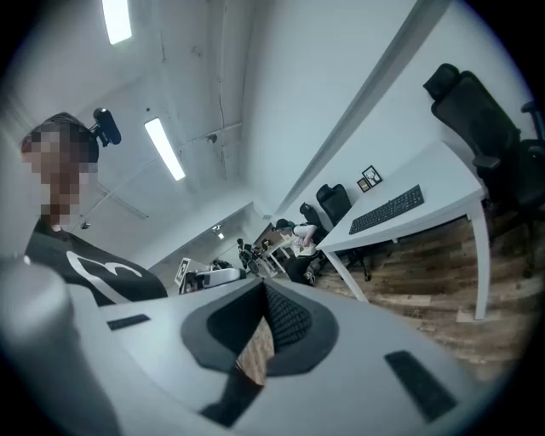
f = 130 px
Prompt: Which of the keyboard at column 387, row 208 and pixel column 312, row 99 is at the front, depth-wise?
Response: keyboard at column 387, row 208

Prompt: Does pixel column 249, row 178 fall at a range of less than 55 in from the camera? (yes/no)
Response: no

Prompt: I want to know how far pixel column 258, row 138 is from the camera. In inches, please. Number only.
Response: 79.5

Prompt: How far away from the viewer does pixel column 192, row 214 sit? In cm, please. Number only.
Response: 293.6

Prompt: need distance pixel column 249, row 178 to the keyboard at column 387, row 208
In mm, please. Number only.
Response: 3123

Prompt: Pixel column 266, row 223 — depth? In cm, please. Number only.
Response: 401.5

